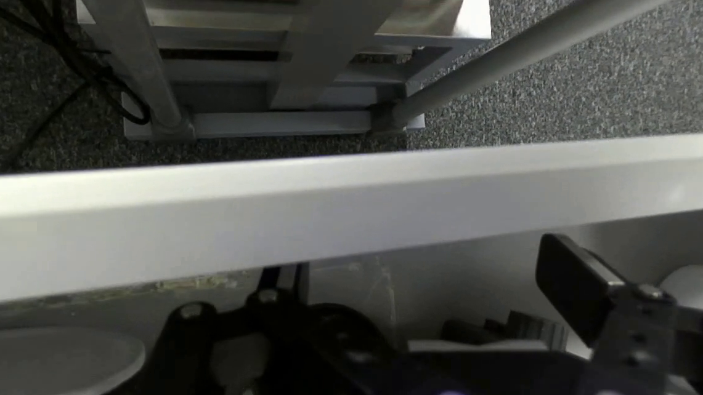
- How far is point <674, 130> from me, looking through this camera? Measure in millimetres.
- approximately 1285 millimetres
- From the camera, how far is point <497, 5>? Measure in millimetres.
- approximately 1109 millimetres
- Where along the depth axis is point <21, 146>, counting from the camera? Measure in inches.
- approximately 29.9 inches
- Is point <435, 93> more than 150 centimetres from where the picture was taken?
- no
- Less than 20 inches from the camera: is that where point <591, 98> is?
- no
